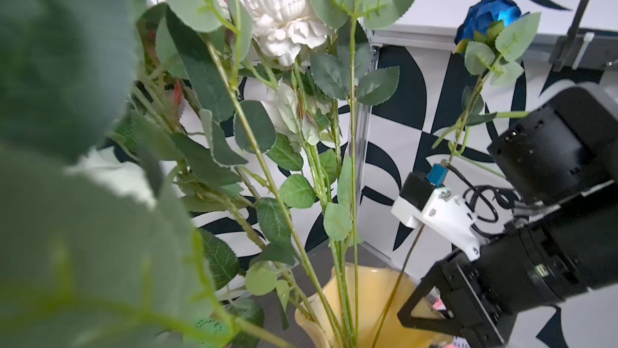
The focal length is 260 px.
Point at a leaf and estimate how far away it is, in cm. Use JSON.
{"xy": [376, 88], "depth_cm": 22.5}
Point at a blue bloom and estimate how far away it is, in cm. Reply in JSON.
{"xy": [493, 9], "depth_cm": 28.8}
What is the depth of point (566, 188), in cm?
17.2
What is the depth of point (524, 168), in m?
0.182
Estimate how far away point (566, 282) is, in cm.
18.2
